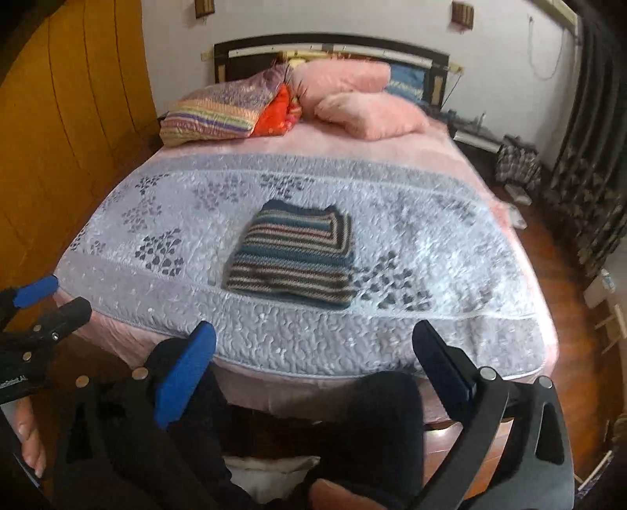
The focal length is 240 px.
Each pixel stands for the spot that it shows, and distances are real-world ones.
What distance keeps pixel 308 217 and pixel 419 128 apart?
104.1cm

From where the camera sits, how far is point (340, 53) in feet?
3.48

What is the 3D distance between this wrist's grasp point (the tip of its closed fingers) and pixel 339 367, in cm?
32.3

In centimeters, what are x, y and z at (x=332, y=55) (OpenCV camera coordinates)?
(10.8, -120.1, 104.9)

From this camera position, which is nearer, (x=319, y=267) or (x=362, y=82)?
(x=319, y=267)

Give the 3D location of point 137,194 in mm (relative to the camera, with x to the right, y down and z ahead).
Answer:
(-733, -262, 771)

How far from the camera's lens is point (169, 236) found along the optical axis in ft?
2.02

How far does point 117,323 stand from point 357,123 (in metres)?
1.19

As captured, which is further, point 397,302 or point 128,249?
point 128,249

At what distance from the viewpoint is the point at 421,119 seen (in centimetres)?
108.9

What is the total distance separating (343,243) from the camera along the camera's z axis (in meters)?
0.54

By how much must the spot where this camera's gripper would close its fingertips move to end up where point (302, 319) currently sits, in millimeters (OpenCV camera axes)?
(-25, 87, 344)

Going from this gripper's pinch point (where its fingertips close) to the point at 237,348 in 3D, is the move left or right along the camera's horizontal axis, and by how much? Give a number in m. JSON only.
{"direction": "left", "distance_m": 0.148}

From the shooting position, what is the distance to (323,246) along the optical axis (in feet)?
1.71

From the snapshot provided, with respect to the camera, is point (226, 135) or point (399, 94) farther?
point (399, 94)

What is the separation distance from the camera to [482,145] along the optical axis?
1456mm

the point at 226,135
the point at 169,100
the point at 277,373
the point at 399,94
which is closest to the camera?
the point at 277,373

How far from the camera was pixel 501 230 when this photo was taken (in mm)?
678

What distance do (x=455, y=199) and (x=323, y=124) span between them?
0.81 m

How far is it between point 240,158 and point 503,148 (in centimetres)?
209.8

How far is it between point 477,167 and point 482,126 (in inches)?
18.28

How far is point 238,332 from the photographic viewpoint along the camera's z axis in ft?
1.47

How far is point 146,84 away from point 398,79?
2518 millimetres

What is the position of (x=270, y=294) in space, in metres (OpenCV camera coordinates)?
(-0.092, 0.078, 0.496)

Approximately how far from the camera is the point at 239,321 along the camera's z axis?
0.47 meters

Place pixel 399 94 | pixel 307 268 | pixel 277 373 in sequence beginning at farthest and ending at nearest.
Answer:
pixel 399 94, pixel 307 268, pixel 277 373

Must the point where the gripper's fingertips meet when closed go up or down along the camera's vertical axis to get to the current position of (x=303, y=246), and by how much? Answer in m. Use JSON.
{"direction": "up", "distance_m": 0.061}
